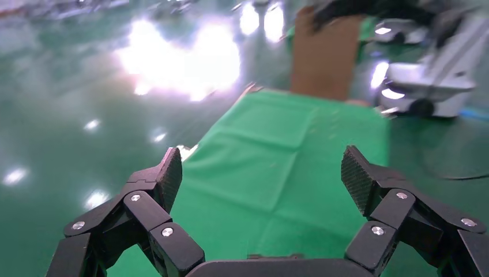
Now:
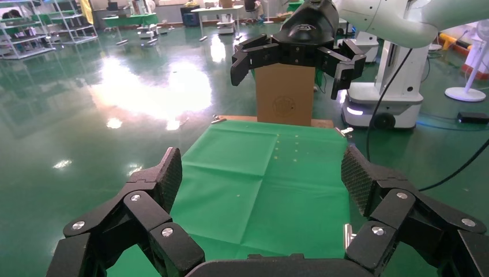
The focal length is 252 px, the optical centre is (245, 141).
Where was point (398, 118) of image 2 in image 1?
[440, 105]
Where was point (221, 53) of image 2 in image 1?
[253, 25]
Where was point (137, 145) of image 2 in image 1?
[165, 111]
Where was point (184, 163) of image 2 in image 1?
[218, 128]
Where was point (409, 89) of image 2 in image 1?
[459, 74]
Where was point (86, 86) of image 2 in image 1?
[118, 49]
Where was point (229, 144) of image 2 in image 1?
[264, 114]
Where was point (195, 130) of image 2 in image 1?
[222, 101]
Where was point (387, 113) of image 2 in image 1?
[428, 99]
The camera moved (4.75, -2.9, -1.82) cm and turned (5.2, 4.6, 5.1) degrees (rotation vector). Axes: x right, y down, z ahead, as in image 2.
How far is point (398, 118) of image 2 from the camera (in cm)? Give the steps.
Match in image 1: (440, 105)
Lens distortion: small
Corrected for the turn = (440, 105) rotated by (-5.2, -4.6, -5.1) degrees = (405, 114)
Disparity in x = 405 − 398 = 7 px, too small to triangulate
Estimated depth ≈ 205.1 cm
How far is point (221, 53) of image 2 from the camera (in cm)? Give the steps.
Match in image 1: (253, 25)
Lens distortion: small
Corrected for the turn = (253, 25) rotated by (-5.2, -4.6, -5.1) degrees = (224, 52)
Disparity in x = 224 − 221 = 3 px, too small to triangulate
Estimated depth ≈ 433.8 cm
